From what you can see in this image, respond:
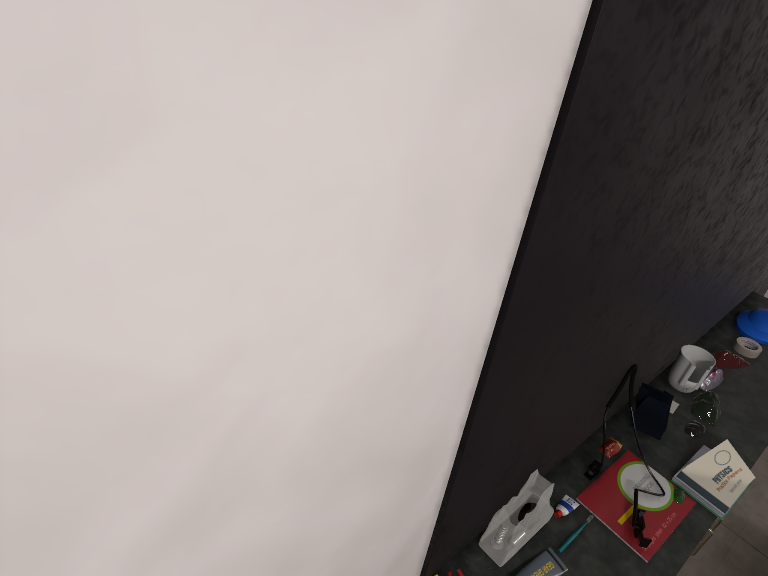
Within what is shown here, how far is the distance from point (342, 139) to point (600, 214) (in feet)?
1.97

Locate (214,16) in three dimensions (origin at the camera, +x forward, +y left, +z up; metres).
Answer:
(0.344, 0.112, 0.180)

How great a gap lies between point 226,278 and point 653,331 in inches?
62.91

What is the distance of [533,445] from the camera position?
1.43 metres

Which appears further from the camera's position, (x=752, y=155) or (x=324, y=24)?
(x=752, y=155)

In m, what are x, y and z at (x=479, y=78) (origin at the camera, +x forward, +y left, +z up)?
(0.544, -0.100, 0.220)

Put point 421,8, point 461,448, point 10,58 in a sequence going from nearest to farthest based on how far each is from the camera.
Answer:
point 10,58 < point 421,8 < point 461,448

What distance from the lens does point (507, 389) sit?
1052 millimetres

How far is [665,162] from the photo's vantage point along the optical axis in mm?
977

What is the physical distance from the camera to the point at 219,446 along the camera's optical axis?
576mm

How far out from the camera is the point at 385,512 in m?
1.01

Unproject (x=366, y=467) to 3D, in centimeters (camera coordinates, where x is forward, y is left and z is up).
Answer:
(84.8, 2.9, -29.3)

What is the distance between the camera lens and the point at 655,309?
154.5cm

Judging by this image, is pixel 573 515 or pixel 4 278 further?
pixel 573 515

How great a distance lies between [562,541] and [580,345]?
0.71 m

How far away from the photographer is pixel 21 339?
37.1cm

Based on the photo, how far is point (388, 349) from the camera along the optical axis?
704mm

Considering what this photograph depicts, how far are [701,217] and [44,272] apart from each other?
4.791 ft

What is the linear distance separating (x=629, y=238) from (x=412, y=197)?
0.68m

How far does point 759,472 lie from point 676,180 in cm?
249.5

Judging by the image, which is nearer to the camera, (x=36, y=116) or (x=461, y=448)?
(x=36, y=116)

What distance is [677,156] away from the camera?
100.2 cm

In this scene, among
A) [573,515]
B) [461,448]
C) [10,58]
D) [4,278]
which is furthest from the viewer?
[573,515]
